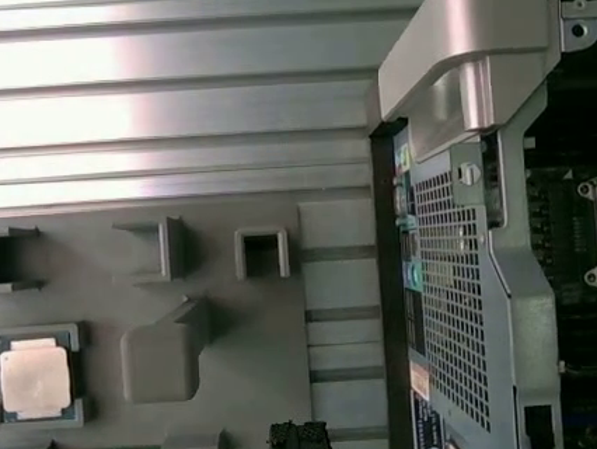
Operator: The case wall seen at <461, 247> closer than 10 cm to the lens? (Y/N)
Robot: N.
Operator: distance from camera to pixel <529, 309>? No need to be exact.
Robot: 20 cm.
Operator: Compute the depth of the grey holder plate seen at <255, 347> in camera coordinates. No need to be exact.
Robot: 36 cm.
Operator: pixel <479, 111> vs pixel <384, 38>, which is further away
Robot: Pixel <384, 38>.
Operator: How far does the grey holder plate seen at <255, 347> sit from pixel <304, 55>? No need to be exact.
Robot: 20 cm.
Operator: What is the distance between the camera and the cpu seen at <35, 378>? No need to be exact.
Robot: 34 cm.
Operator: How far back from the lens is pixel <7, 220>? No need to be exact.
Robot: 36 cm.
